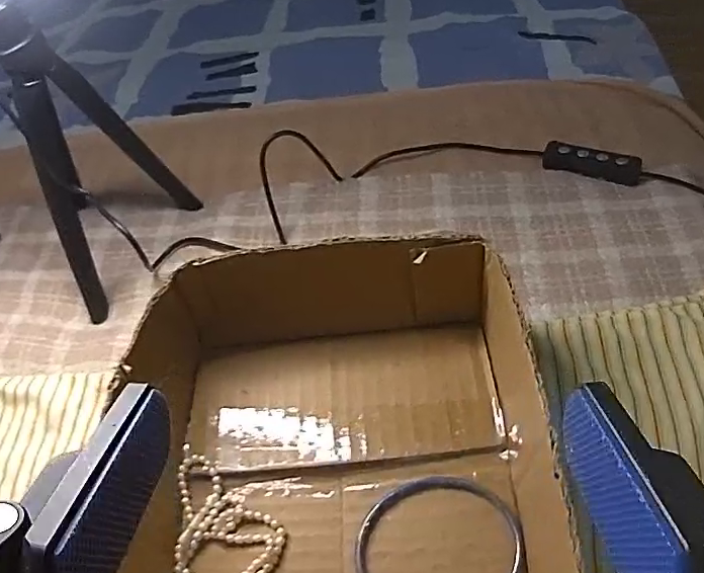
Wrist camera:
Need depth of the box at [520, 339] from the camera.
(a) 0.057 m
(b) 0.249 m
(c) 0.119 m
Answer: b
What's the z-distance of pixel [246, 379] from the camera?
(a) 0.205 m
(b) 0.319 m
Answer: b
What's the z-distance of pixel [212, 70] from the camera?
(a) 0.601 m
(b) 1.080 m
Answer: a
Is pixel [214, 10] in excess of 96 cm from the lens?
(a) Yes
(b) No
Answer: b
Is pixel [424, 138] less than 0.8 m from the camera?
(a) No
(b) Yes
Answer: b
